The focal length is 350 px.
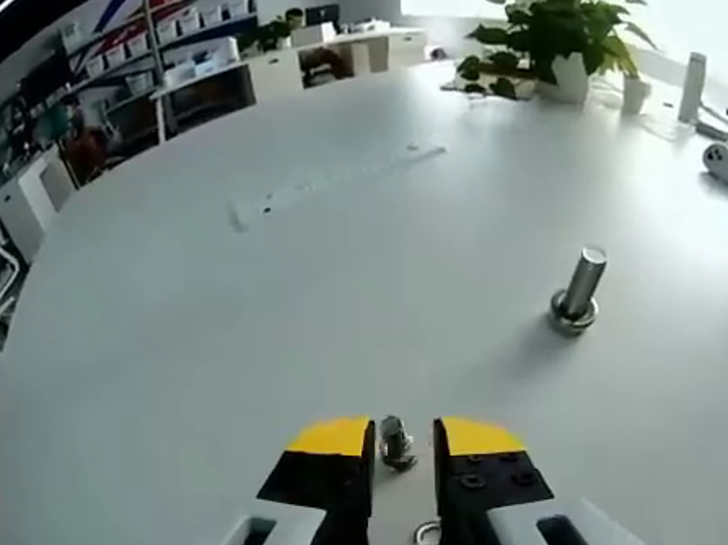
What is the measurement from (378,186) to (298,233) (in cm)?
11.9

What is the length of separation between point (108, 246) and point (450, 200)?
492mm

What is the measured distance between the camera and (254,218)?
0.394 m

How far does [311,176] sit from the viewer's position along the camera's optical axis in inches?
17.93

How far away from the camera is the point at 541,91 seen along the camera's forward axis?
2.154 ft

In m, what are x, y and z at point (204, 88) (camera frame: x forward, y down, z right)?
(3.087, -1.981, -1.802)

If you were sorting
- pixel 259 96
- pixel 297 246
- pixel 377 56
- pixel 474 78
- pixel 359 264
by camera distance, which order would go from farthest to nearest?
pixel 377 56 > pixel 259 96 > pixel 474 78 > pixel 297 246 > pixel 359 264

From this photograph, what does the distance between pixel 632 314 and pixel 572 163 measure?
11.18 inches

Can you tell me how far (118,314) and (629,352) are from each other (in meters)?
0.483

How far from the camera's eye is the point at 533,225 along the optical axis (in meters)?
0.321

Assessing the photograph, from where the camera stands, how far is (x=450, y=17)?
106.09 inches

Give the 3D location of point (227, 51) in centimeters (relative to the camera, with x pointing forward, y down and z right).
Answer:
(234.4, -187.9, -123.2)

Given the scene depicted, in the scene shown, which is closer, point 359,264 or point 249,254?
point 359,264

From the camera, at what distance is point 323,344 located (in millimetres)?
252

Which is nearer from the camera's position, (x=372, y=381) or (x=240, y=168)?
(x=372, y=381)

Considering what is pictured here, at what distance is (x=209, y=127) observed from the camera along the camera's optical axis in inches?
30.31

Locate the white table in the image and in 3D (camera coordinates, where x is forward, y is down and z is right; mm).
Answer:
[261,326], at (273, 44, -85)

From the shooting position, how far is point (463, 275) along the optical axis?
11.17 inches
